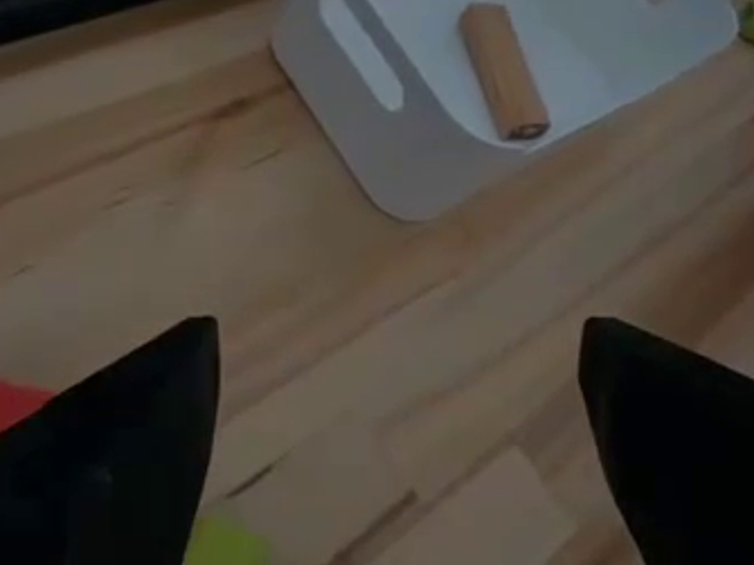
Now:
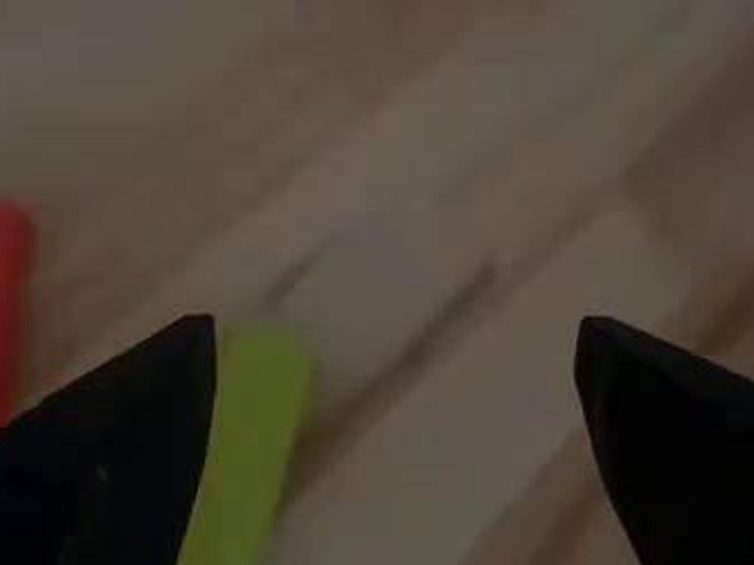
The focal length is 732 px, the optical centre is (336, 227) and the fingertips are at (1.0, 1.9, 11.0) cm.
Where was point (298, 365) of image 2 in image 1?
[252, 546]
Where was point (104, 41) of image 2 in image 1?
[142, 280]
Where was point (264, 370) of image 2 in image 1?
[226, 549]
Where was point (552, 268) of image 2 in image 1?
[460, 502]
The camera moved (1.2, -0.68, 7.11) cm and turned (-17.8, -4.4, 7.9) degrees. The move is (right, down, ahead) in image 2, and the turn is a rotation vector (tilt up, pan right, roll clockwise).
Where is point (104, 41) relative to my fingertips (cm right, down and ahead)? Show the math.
Same point in image 1: (142, 280)
Lens distortion: small
With the camera's turn undone = (142, 280) rotated by (17.8, 4.4, -7.9) degrees = (191, 74)
Disparity in x = 191 − 104 = 87 px
Pixels from centre = 191 − 336 = -145 px
Depth = (focal length × move right − pixels from centre × move ahead) ÷ disparity = (732 × 1.2 − (-145) × 7.11) ÷ 87 = (878.4 − (-1030.95)) ÷ 87 = 1909.35 ÷ 87 = 21.9 cm
Right of the camera = (x − centre x) × depth ÷ focal length = (104 − 336) × 21.9 ÷ 732 = -6.9 cm
Down from the camera = (y − centre y) × depth ÷ focal length = (41 − 227) × 21.9 ÷ 732 = -5.6 cm
Offset = (right, down, depth) − fingertips = (-6.9, -5.6, 21.9) − (1.0, 1.9, 11.0) = (-7.9, -7.5, 10.9) cm
If I closed now, would that point be between the fingertips? no
